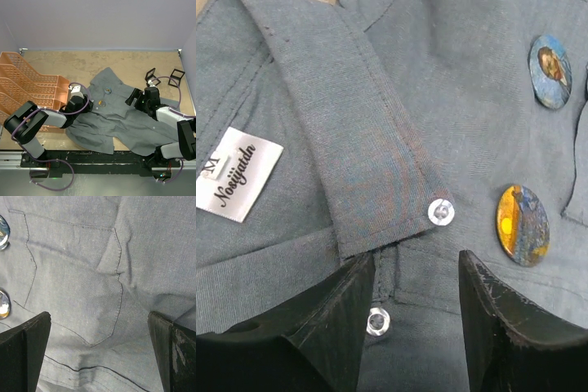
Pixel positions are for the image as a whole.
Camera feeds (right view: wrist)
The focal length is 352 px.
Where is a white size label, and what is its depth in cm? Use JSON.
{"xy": [233, 173], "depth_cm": 13.0}
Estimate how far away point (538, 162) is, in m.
0.20
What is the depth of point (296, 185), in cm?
14.1
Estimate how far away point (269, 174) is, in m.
0.14
